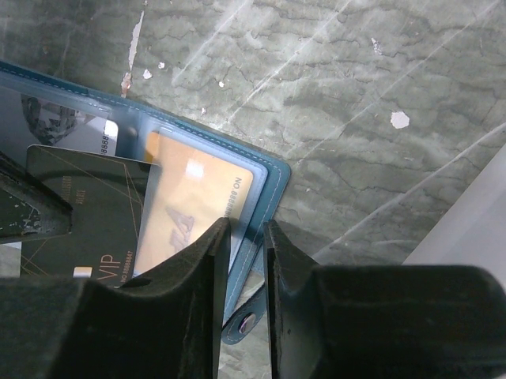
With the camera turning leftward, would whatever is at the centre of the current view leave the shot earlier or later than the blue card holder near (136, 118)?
earlier

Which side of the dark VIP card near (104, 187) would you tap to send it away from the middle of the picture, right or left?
right

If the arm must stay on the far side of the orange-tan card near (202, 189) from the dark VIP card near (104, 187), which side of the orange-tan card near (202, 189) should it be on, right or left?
right

